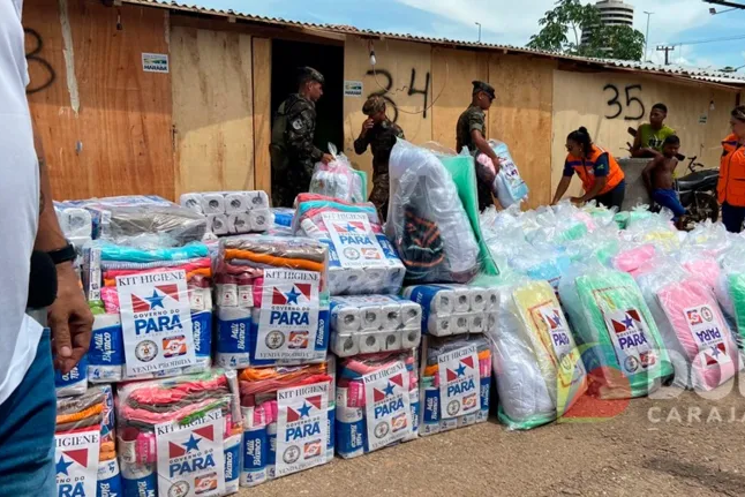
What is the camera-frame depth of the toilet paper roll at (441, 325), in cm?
310.2
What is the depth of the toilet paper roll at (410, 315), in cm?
300.3
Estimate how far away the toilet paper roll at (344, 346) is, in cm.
286.7
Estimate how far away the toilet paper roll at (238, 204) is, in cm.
370.9
